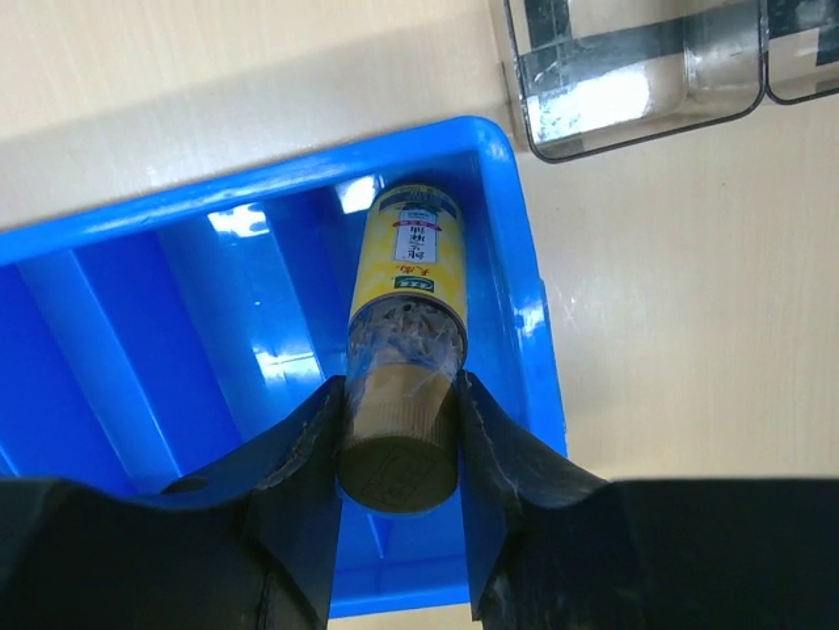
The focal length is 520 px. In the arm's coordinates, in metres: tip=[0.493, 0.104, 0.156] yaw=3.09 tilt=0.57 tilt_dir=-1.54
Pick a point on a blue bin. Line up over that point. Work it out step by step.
Blue bin: pixel (171, 320)
Spot straight below the gripper: (403, 385)
Offset right in the picture ≈ -0.123 m
Offset up in the picture ≈ -0.013 m, after correcting for the viewing angle (in raw pixels, the point is above the landing spot)
Picture right, in the arm's axes = (cos(yaw), sin(yaw)) = (cos(3.09), sin(3.09)) = (-0.999, 0.052)
Picture up, in the arm's axes = (-sin(yaw), cos(yaw)) = (-0.052, -0.999)
Move = offset right * picture right + offset up * picture up = -0.123 * (-0.999, 0.052) + (-0.013) * (-0.052, -0.999) = (0.124, 0.007) m
Goal = tip + move = (0.493, 0.104) + (0.124, 0.007) = (0.617, 0.111) m
Length of the move = sqrt(0.124^2 + 0.007^2) = 0.124 m
Already lined up (within 0.02 m)? 0.124 >= 0.02, so no
